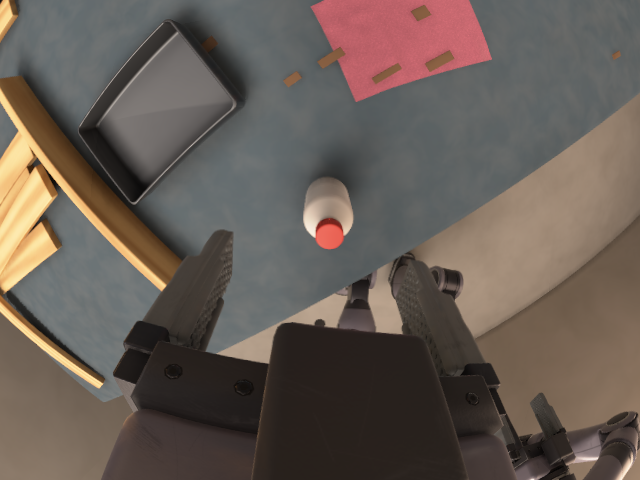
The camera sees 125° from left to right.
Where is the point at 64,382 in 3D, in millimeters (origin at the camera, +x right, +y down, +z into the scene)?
(-1454, 811, 1081)

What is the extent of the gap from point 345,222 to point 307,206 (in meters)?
0.048

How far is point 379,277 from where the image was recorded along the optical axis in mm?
1429

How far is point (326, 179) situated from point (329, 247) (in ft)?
0.395

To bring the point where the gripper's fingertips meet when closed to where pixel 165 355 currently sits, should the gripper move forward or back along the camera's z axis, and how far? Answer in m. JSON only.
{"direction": "back", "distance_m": 0.094}

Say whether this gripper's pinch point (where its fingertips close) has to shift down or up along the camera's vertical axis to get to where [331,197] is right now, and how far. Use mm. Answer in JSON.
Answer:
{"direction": "up", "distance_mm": 63}

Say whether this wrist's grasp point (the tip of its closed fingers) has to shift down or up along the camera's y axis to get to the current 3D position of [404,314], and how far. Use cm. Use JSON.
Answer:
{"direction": "down", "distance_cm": 2.4}

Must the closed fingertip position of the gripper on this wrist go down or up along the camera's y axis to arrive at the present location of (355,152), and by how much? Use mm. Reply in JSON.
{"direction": "up", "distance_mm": 135}

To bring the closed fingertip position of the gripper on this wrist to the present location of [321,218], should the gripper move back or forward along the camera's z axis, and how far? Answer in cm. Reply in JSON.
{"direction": "forward", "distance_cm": 16.5}

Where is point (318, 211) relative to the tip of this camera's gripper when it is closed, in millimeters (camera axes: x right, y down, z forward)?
(-1, -47, 170)

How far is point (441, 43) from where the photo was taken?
0.313 metres

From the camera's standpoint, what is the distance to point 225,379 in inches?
2.44

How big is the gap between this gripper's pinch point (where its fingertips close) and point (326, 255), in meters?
0.309

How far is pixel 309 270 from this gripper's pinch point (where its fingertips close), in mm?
324

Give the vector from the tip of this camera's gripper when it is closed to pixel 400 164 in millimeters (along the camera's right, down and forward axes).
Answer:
(114, -122, 240)

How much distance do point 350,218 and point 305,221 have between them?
53 millimetres

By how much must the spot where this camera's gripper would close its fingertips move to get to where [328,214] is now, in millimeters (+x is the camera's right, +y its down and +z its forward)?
(10, -43, 165)

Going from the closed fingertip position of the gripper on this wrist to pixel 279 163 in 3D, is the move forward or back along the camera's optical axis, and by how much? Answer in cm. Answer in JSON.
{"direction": "forward", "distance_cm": 24.0}

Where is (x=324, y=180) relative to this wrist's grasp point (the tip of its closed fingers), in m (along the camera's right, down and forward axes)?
(0.006, -0.095, 0.230)

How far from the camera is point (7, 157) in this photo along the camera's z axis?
1.123ft
